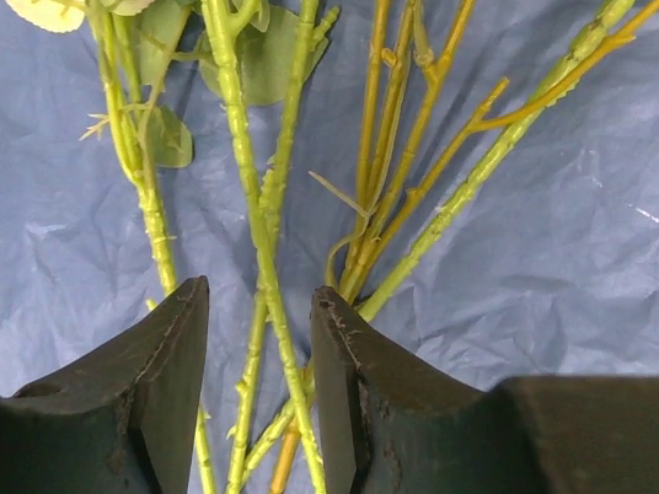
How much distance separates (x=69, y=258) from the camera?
0.192m

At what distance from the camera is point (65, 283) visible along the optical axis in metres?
0.194

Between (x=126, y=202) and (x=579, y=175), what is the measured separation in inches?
5.78

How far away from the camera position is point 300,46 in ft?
0.516

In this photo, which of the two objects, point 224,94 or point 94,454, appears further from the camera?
point 224,94

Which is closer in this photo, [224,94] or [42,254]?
[224,94]

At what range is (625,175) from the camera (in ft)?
0.511

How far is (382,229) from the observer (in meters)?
0.170

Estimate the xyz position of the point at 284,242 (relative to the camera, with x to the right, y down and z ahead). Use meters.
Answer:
(-0.015, -0.001, 0.178)

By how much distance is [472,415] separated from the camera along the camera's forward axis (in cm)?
4.2

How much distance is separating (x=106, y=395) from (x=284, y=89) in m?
0.121

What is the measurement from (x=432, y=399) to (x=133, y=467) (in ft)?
0.133

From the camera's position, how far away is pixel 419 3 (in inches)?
5.57

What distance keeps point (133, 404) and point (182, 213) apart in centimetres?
12.3

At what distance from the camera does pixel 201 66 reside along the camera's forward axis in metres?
0.170

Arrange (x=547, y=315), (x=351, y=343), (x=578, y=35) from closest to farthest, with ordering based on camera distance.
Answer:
(x=351, y=343) → (x=578, y=35) → (x=547, y=315)

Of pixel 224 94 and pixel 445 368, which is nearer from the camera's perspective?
pixel 224 94

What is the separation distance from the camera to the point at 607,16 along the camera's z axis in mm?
137

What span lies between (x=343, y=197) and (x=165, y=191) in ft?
0.209

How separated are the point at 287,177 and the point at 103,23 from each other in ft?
0.241

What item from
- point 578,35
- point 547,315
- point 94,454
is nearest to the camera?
point 94,454

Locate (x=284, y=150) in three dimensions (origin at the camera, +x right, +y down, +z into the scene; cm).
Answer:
(-1.4, -3.0, 16.4)

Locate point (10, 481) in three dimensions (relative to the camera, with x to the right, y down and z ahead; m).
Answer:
(-0.025, 0.018, 0.039)
